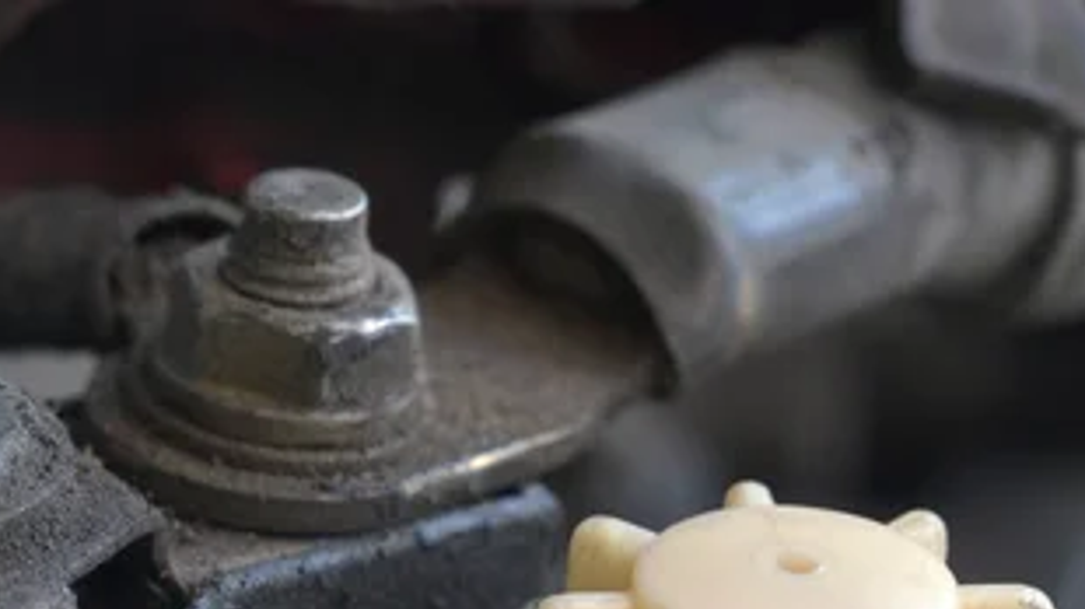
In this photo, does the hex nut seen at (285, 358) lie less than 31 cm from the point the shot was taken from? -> yes
